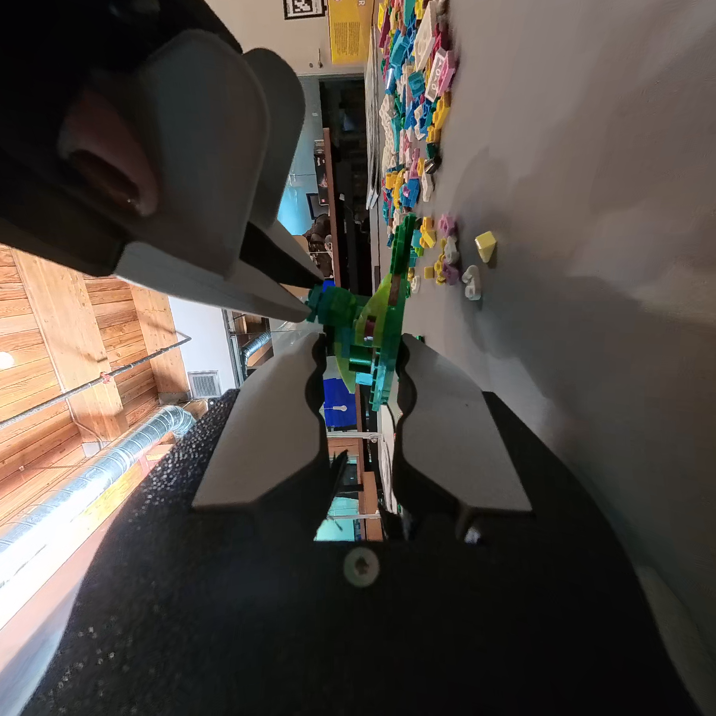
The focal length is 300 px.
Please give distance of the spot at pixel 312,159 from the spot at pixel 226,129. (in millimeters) distance from the spot at pixel 312,159 to the spot at pixel 226,129 is roughly 4165 mm
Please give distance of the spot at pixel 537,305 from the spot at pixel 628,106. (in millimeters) distance from the spot at pixel 537,305 to the spot at pixel 628,106 is roughly 47 mm
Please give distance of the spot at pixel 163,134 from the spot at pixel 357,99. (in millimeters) distance from the spot at pixel 163,134 to the spot at pixel 357,99 is roughly 4396 mm
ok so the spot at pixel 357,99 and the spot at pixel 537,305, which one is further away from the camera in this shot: Ranking the spot at pixel 357,99 and the spot at pixel 537,305 by depth, the farther comes out as the spot at pixel 357,99.
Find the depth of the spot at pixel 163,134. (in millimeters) Judging by eye, the spot at pixel 163,134 is 65 mm from the camera.
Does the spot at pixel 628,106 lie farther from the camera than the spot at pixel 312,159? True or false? false
